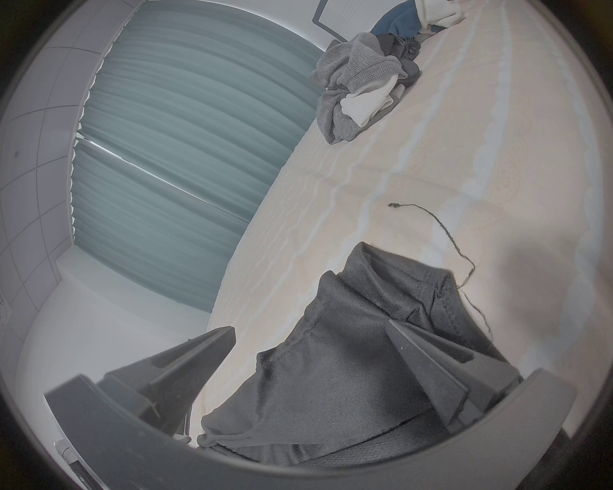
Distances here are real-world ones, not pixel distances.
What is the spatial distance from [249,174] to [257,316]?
1.387m

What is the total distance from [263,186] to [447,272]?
5.053 ft

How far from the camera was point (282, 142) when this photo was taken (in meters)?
1.267

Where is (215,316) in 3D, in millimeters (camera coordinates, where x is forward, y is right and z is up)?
(783, -491, -380)

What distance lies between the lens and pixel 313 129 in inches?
28.07

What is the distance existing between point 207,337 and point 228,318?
47.3 centimetres

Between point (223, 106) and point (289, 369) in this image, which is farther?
point (223, 106)

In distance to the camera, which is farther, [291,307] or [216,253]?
[216,253]

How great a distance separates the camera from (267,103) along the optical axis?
1.071 m

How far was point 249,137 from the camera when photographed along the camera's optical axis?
1190 mm

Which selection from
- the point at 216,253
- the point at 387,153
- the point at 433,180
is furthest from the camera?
the point at 216,253

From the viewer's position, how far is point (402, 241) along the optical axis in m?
0.103

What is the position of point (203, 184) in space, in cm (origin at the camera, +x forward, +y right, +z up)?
(130.1, -92.6, 55.6)

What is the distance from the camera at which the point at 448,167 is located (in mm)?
89

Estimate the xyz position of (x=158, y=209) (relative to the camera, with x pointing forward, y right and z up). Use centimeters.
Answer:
(128.9, -147.8, 36.5)

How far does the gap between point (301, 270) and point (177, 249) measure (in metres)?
1.957

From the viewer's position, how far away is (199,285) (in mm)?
1858

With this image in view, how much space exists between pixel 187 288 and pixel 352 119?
2.417 m

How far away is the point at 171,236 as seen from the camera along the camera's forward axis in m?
1.465

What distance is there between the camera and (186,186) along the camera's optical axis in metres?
1.269

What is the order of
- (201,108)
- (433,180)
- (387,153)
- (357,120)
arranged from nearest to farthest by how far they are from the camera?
1. (433,180)
2. (387,153)
3. (357,120)
4. (201,108)

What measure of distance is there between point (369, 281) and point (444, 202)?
0.231 ft
